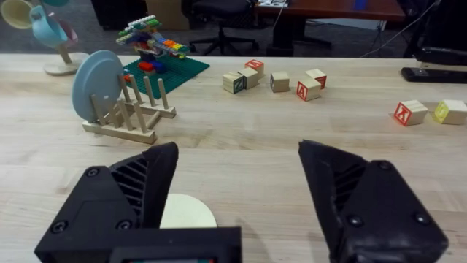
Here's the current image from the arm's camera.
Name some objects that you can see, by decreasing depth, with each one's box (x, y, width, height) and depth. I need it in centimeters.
1. colorful lego structure: [116, 15, 93, 84], 62.5 cm
2. green lego baseplate: [123, 56, 87, 43], 58.0 cm
3. wooden alphabet block: [245, 59, 19, 19], 54.1 cm
4. wooden alphabet block: [238, 67, 21, 22], 51.6 cm
5. light blue mug: [29, 5, 39, 42], 51.4 cm
6. wooden alphabet block: [306, 69, 21, 20], 51.0 cm
7. wooden alphabet block: [270, 72, 20, 21], 50.3 cm
8. wooden alphabet block: [223, 72, 22, 22], 50.1 cm
9. wooden alphabet block: [296, 78, 25, 24], 47.6 cm
10. wooden alphabet block: [394, 100, 34, 26], 42.5 cm
11. wooden alphabet block: [434, 99, 33, 26], 42.3 cm
12. wooden mug stand: [82, 75, 95, 69], 42.1 cm
13. light blue plate: [72, 50, 51, 72], 39.4 cm
14. cream round plate: [160, 194, 57, 35], 31.6 cm

